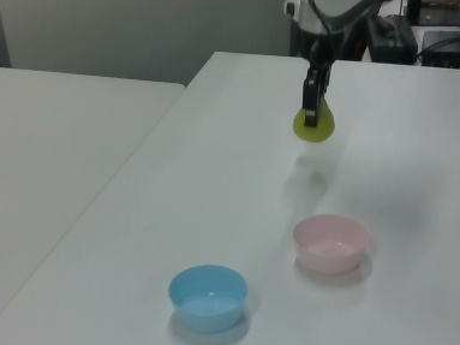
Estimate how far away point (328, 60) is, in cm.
129.0
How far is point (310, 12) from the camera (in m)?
1.241
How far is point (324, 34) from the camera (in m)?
1.266
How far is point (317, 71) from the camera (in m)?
1.303
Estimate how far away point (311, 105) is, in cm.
132.6
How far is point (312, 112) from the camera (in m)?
1.350
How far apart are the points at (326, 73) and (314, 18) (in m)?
0.113
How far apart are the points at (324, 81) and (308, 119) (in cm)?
7.7
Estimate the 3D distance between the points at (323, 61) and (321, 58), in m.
0.008
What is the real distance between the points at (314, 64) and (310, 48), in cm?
2.9
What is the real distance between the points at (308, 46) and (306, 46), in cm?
0.3
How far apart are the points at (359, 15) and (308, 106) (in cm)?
24.6
